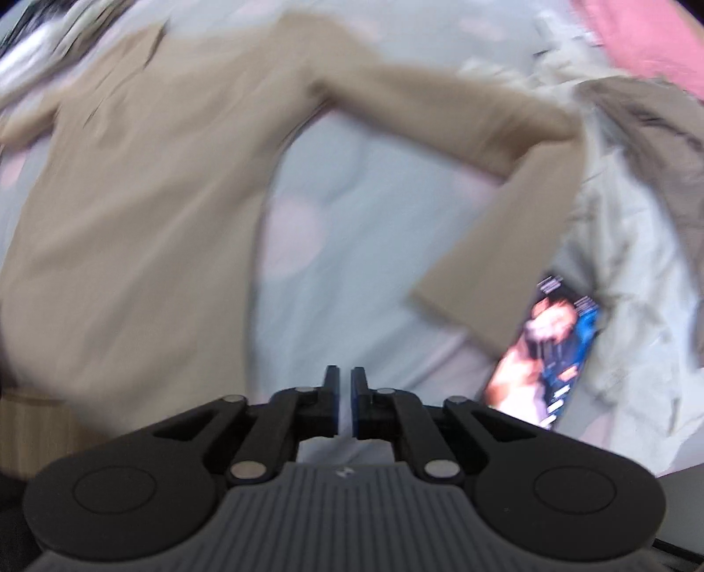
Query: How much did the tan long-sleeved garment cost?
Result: I can't tell from the photo how much the garment cost.
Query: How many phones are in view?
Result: There is one phone in view.
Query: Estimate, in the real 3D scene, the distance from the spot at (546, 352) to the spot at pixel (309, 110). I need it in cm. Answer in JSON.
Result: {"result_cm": 27.1}
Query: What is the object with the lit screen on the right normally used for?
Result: Making calls and viewing apps or videos
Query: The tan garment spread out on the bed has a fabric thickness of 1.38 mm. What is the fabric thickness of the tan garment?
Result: 1.38 mm
